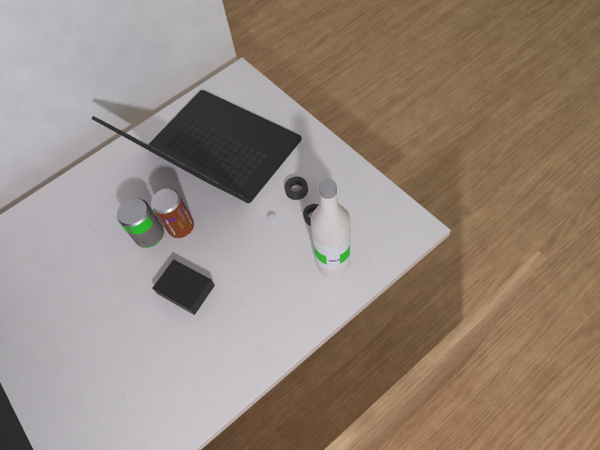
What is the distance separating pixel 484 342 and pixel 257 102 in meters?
1.07

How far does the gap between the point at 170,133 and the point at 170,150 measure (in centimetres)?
6.1

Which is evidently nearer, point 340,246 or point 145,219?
point 340,246

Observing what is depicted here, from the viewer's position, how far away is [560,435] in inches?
59.96

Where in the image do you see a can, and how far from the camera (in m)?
(140,222), 1.093 m

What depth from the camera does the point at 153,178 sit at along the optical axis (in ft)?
4.21

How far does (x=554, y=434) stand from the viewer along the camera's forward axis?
1526mm

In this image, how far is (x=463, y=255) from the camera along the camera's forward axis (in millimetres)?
1840

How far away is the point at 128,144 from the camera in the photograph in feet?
4.43

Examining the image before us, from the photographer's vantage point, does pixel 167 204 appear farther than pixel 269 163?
No

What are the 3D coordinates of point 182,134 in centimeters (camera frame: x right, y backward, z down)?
(-31.2, -133.2, -24.1)

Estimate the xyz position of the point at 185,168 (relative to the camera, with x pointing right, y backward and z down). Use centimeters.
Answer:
(-23.5, -103.2, -11.6)

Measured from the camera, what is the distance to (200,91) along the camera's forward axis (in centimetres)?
140.5

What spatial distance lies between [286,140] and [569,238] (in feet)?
3.85

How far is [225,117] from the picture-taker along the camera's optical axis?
1348 mm

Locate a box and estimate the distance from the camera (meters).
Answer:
(184, 287), 1.085 meters

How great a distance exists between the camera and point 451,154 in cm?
206.6

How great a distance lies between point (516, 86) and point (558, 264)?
84.9cm

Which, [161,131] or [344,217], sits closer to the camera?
[344,217]
